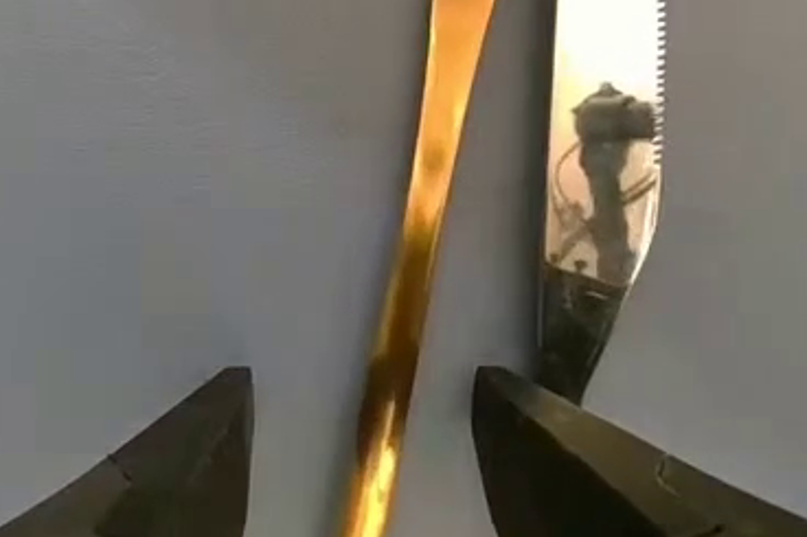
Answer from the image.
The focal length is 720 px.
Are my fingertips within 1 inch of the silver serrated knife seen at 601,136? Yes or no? no
